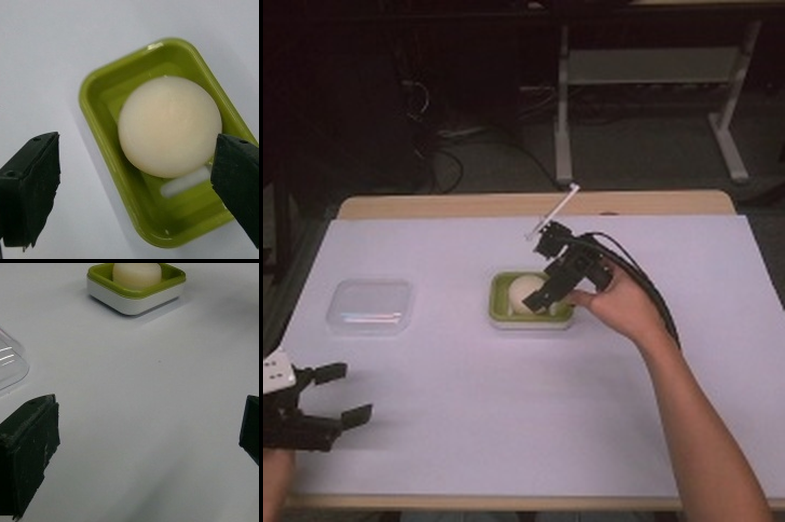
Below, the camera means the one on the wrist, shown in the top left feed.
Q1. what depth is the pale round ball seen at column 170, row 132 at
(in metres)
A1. Its depth is about 0.144 m.

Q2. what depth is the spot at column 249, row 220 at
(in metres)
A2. Its depth is about 0.077 m.

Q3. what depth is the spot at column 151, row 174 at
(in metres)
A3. Its depth is about 0.154 m.

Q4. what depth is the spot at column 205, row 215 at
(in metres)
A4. Its depth is about 0.149 m.

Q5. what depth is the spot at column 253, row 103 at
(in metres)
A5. Its depth is about 0.196 m.

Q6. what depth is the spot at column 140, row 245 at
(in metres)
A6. Its depth is about 0.172 m.

